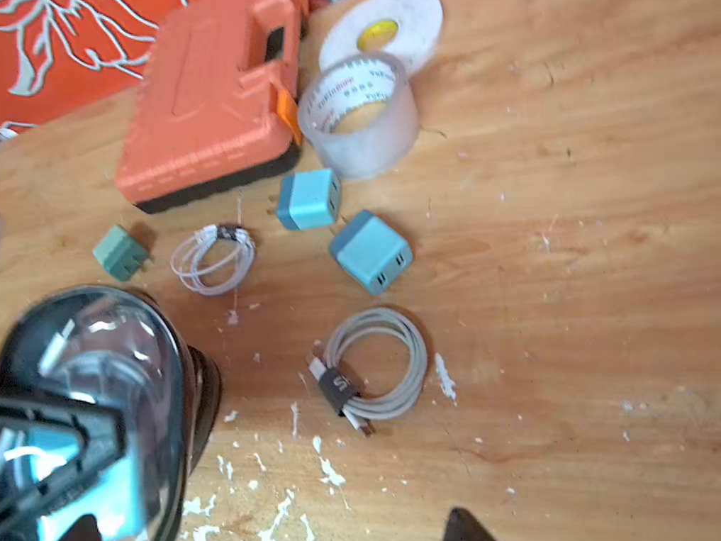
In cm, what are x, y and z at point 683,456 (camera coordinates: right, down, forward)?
(15.1, 8.3, 26.2)

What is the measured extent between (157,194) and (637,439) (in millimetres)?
415

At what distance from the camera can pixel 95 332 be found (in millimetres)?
179

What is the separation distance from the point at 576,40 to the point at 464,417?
0.959 ft

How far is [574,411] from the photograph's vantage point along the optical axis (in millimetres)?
284

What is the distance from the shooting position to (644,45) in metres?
0.384

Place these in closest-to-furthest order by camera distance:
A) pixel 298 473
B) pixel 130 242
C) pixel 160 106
pixel 298 473 → pixel 130 242 → pixel 160 106

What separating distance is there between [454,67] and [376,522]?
1.144 ft

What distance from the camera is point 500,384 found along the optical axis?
0.990 ft

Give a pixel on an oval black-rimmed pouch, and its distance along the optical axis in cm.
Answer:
(109, 360), 17.5 cm

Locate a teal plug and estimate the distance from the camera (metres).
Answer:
[109,507], 0.157 metres

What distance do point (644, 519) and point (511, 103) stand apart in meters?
0.275

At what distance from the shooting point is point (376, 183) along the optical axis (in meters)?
0.407

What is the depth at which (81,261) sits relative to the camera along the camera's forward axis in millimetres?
496

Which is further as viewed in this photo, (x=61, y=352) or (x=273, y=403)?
(x=273, y=403)

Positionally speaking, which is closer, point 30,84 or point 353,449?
point 353,449

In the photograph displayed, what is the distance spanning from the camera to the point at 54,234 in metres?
0.539

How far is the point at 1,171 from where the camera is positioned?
678mm

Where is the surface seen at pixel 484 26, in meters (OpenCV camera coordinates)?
(0.106, -0.204, 0.451)
